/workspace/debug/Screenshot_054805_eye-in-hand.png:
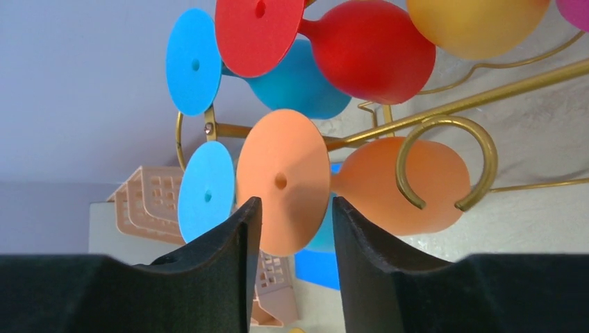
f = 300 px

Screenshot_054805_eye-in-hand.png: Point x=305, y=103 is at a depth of twenty-nine centimetres.
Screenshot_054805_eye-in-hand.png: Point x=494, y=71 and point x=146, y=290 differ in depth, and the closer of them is point x=146, y=290.
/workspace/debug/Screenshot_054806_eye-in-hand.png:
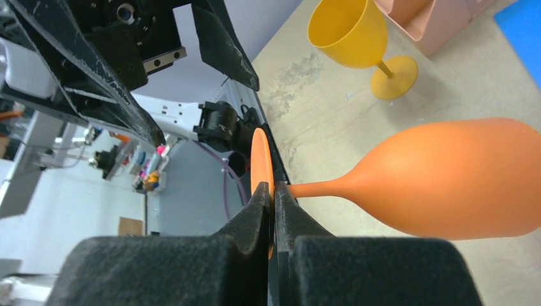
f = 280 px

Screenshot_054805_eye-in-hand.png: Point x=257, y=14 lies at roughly seventeen centimetres from the camera.
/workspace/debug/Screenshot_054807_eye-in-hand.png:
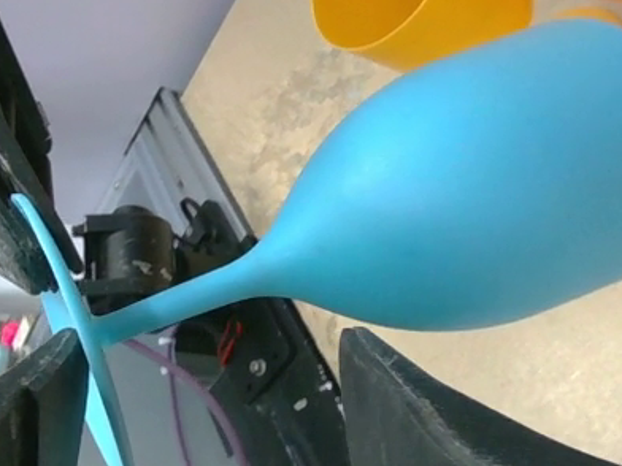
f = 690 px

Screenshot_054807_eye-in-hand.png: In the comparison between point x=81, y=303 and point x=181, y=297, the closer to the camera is point x=81, y=303.
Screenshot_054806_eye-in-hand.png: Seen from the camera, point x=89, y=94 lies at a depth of eighteen centimetres.
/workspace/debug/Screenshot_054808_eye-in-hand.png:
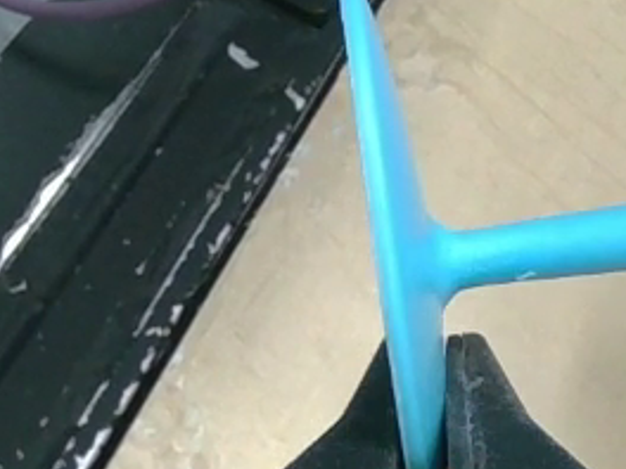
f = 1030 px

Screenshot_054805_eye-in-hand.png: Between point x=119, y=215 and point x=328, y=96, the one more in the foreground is point x=328, y=96.
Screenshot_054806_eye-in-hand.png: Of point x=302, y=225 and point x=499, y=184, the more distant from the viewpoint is point x=499, y=184.
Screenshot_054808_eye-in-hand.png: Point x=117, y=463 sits thirty-five centimetres from the camera.
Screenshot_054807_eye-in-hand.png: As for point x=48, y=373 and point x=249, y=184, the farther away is point x=249, y=184.
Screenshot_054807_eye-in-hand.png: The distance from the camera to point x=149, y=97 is seventy-eight centimetres.
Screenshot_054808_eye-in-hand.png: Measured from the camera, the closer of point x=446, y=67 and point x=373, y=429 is point x=373, y=429.
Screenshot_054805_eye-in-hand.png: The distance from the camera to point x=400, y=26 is twenty-two centimetres.
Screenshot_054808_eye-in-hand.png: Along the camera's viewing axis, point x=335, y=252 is forty-one centimetres out.
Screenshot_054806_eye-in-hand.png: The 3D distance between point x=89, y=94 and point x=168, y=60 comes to eight centimetres.
